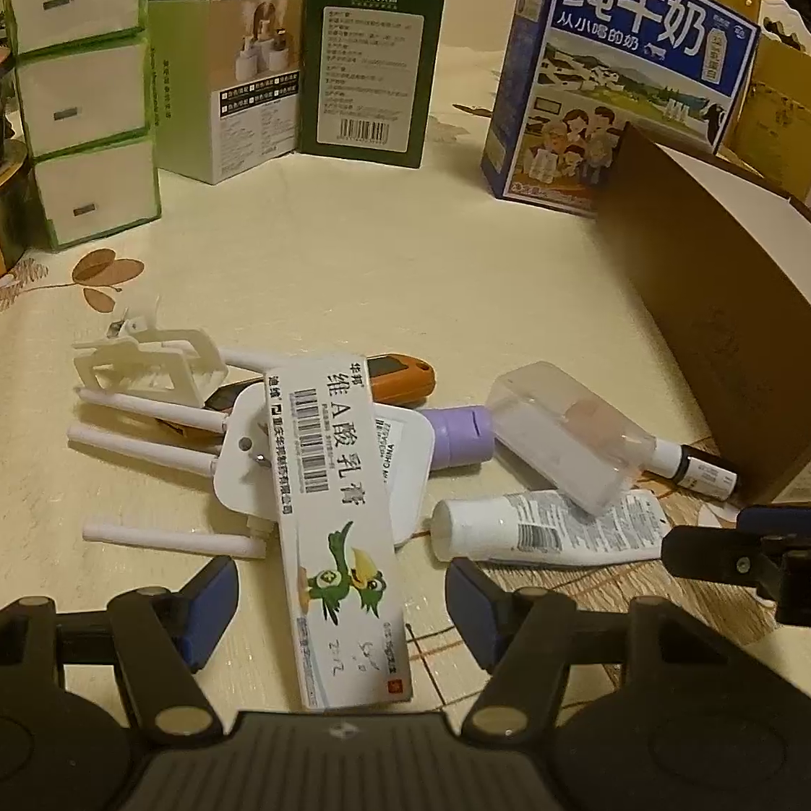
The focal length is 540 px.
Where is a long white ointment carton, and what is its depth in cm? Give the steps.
Position in the image: (335, 526)
Edge pixels: (280, 538), (391, 525)
Span in the image = sqrt((391 - 280)**2 + (538 - 525)**2) = 112 px
True span ~ 3.9 cm
Depth = focal length * true span / span in the image = 540 * 3.9 / 112 = 18.8 cm
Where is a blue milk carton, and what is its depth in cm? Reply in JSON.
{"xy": [624, 99], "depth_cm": 37.9}
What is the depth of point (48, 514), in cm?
23.5
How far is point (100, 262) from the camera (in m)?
0.367
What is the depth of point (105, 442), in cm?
25.4
